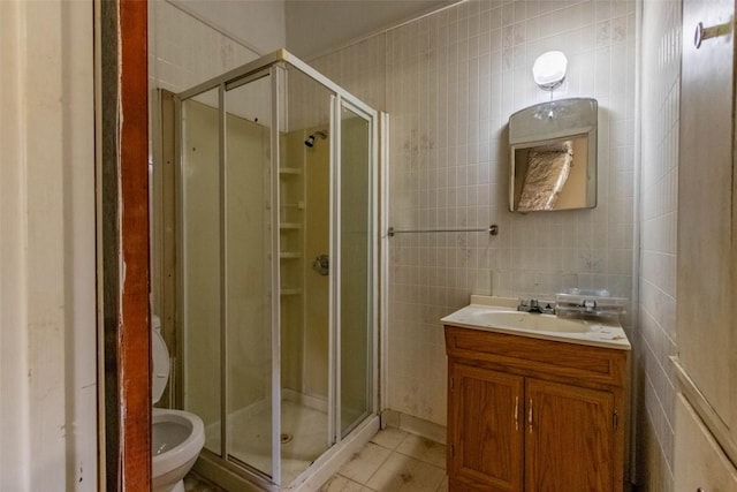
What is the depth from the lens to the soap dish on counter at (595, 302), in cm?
150.4
